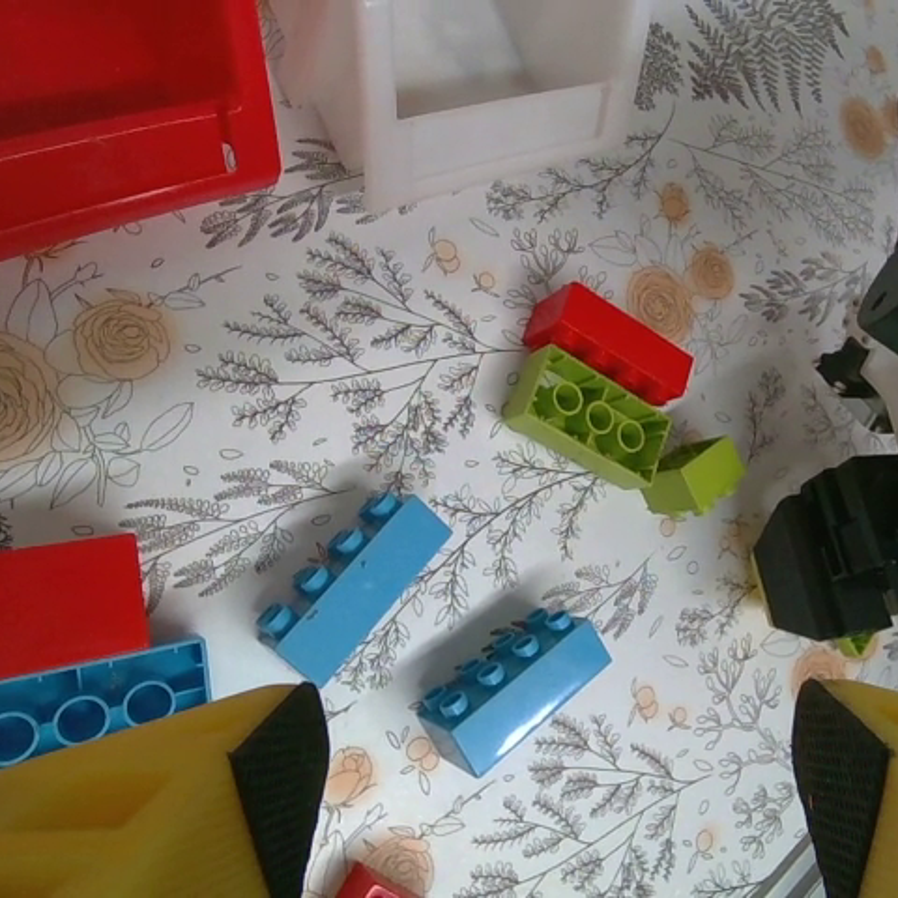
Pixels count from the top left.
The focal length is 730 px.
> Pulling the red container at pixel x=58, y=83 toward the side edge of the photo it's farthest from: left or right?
right
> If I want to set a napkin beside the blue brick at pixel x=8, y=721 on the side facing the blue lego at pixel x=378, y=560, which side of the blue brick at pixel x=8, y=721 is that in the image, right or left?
right
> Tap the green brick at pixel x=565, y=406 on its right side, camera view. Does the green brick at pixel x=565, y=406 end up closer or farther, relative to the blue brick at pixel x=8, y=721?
closer
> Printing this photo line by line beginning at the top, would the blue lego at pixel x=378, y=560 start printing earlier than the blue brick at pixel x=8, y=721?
yes
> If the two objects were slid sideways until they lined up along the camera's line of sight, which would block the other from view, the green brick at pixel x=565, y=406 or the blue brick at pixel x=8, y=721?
the blue brick
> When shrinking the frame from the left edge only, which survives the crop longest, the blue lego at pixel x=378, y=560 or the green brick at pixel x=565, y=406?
the green brick
